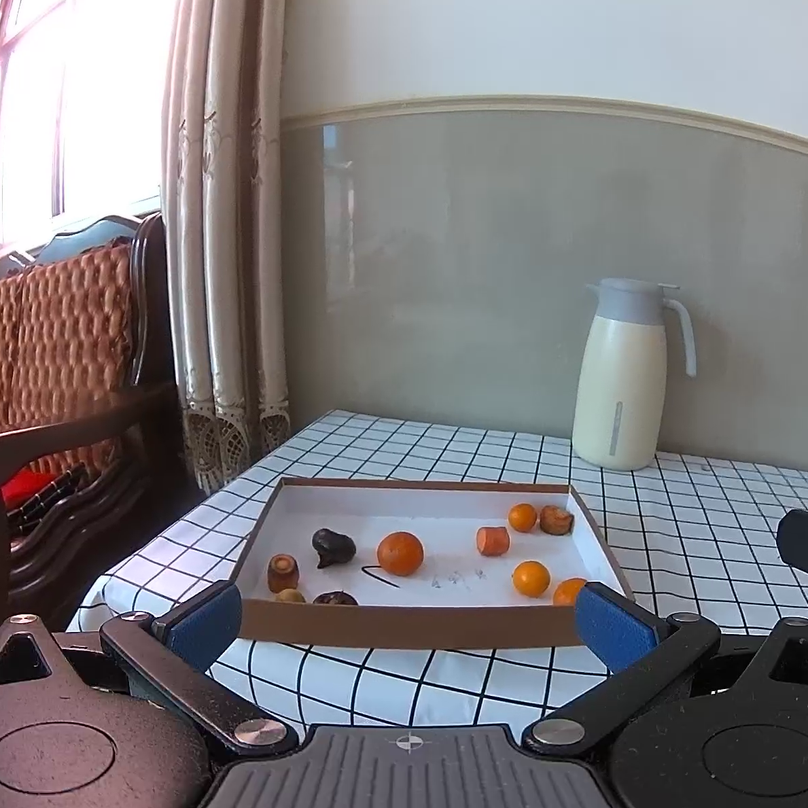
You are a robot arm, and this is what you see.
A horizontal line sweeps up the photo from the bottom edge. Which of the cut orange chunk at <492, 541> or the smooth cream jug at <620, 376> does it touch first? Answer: The cut orange chunk
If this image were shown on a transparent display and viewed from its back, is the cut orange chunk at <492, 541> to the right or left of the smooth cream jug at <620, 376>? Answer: Right
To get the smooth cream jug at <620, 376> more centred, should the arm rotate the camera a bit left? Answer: No
